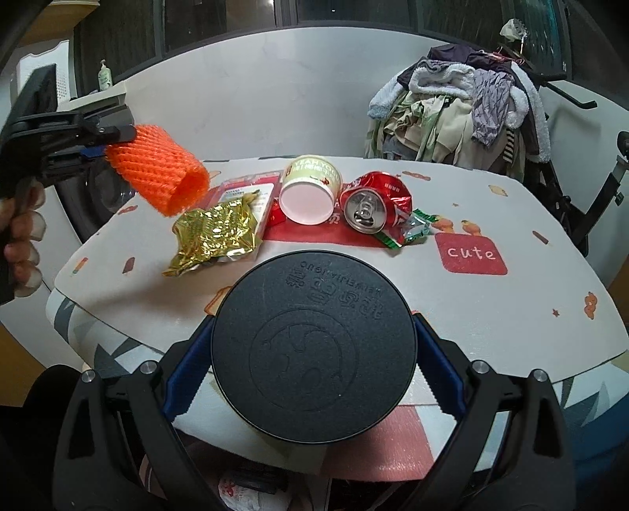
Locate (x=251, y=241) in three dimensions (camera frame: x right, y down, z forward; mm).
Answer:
(-62, -10, 230)

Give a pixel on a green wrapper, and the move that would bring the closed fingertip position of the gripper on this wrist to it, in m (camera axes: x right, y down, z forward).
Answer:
(414, 232), offset (0.120, -0.060, 0.147)

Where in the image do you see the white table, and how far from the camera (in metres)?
(511,314), 0.183 metres

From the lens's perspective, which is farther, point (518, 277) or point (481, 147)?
point (481, 147)

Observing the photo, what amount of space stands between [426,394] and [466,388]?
113 millimetres

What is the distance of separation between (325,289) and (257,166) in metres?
0.508

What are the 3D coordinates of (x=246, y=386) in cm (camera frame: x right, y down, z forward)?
(-2.8, 5.5, 8.4)

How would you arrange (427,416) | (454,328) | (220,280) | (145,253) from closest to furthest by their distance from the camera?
(427,416) → (454,328) → (220,280) → (145,253)

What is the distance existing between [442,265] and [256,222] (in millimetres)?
212

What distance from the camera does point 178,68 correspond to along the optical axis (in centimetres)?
80.8

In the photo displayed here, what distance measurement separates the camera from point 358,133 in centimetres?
112.9

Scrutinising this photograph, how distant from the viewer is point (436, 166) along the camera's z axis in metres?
0.490

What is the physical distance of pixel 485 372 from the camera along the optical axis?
2.45 inches

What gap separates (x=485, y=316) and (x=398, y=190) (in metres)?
0.200

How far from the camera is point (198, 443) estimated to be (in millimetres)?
133

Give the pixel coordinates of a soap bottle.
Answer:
(104, 76)

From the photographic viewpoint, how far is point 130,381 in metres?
0.057

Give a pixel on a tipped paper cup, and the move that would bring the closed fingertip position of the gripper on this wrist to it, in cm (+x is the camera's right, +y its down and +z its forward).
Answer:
[310,189], offset (-0.6, -11.3, 15.9)

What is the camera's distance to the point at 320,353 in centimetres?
9.2

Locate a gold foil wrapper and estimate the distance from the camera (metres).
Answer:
(216, 235), 0.244 metres

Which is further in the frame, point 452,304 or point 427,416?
point 452,304

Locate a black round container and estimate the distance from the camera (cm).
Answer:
(312,353), 9.2 cm

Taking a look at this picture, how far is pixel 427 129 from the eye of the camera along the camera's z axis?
2.162 feet
